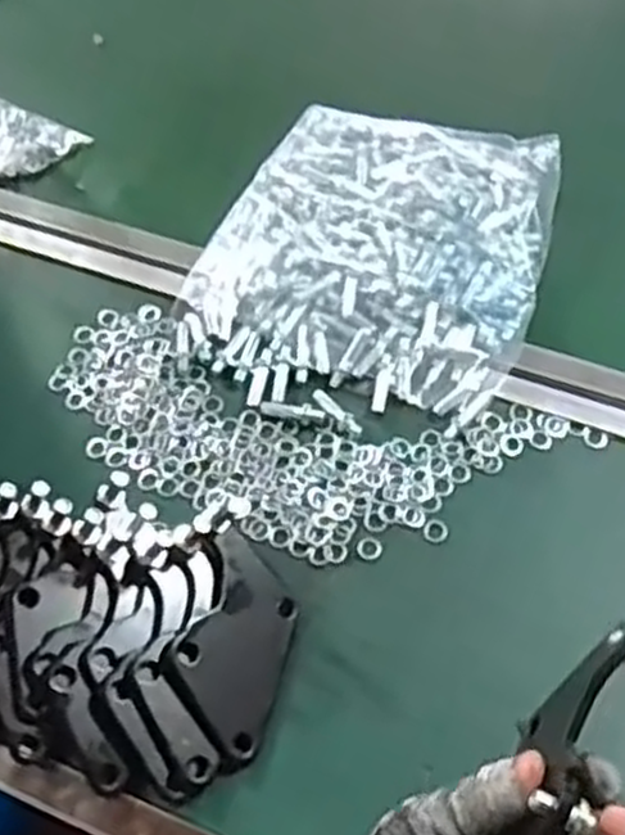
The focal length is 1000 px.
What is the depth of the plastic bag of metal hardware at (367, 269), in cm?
60.2
